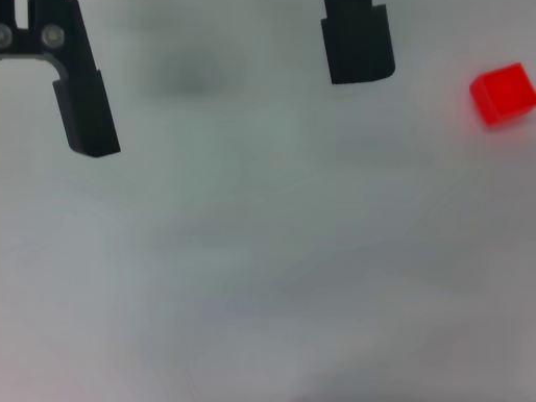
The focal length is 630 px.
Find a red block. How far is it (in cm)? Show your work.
Location: (503, 96)
Edges: (490, 70), (514, 118)
Size in the image = √((514 − 490)² + (118 − 70)²) = 54 px
Actual size ≈ 1.8 cm
Distance from the camera = focal length × actual size ÷ size in the image = 630 × 1.8 ÷ 54 = 21.0 cm
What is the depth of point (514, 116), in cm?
21.4
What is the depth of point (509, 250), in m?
0.207
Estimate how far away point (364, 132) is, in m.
0.220
